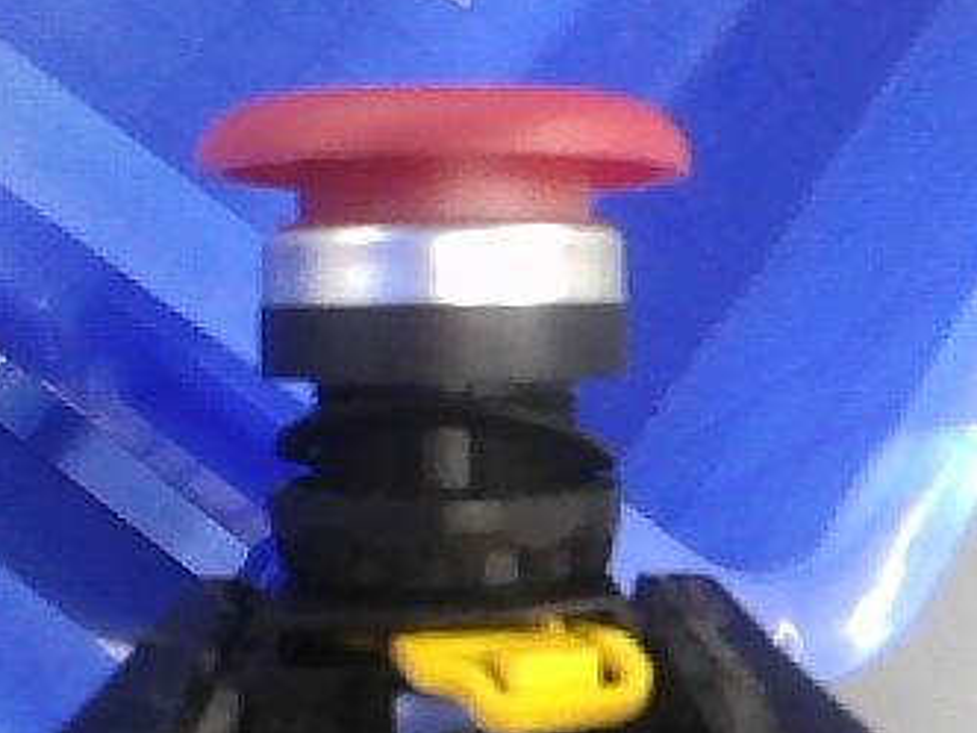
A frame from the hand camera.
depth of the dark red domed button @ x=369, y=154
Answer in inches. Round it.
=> 4 inches
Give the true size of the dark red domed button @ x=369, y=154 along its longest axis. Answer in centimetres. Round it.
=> 4 centimetres
